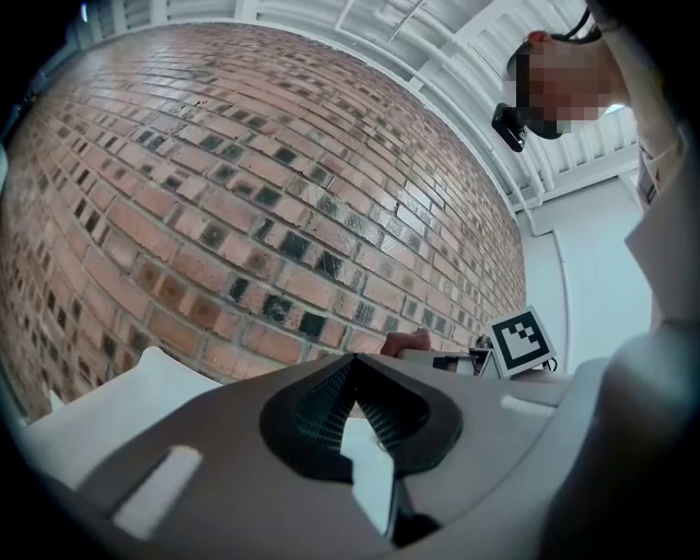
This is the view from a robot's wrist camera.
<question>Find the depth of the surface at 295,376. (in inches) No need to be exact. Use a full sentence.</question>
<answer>From the lens, the surface at 295,376 is about 3 in away.</answer>
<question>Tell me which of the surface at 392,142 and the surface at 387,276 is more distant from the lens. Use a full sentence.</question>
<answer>Comparing how far the surface at 392,142 and the surface at 387,276 are from the camera, the farther is the surface at 392,142.</answer>
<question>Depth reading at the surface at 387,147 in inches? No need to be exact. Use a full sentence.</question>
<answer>Along the camera's viewing axis, the surface at 387,147 is 19 in out.</answer>
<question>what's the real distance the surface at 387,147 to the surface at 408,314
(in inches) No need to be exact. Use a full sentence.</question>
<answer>Between the surface at 387,147 and the surface at 408,314, the distance is 22 in.</answer>
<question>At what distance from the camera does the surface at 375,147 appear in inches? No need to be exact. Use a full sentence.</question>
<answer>The distance from the camera to the surface at 375,147 is 18 in.</answer>
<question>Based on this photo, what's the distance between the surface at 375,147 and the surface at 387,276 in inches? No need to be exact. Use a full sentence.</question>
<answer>The vector from the surface at 375,147 to the surface at 387,276 has a length of 17 in.</answer>
